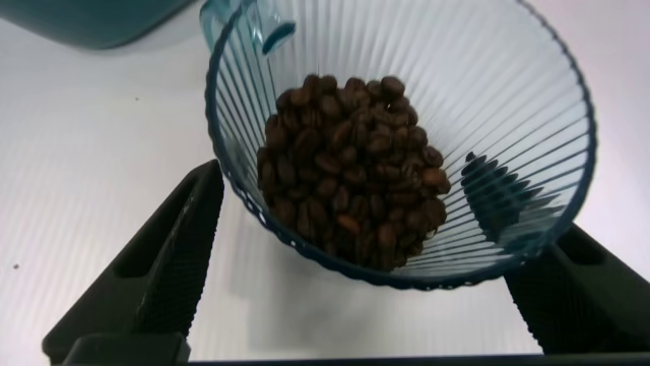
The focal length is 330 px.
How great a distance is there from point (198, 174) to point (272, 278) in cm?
7.1

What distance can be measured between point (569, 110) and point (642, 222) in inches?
6.13

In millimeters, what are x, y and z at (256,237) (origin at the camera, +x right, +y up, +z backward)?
(-30, -27, -158)

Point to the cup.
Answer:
(304, 61)

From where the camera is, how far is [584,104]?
73 millimetres

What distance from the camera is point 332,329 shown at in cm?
14.6

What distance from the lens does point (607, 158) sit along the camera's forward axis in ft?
0.61

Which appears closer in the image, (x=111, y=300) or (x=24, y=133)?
(x=111, y=300)

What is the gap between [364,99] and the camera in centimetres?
11.5

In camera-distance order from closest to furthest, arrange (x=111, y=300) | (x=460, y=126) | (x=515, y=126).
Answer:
1. (x=111, y=300)
2. (x=515, y=126)
3. (x=460, y=126)

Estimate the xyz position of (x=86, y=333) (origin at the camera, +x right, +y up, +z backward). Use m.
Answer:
(-0.044, -0.029, -0.062)

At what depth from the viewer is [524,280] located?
0.09m

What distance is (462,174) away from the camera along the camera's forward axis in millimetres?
114

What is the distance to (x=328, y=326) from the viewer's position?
147mm

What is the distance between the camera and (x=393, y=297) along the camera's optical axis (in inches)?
6.00

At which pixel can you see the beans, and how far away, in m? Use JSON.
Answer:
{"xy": [349, 174], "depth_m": 0.109}

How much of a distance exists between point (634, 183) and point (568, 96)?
0.16 m

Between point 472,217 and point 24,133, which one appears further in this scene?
point 24,133

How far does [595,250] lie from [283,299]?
0.378 feet
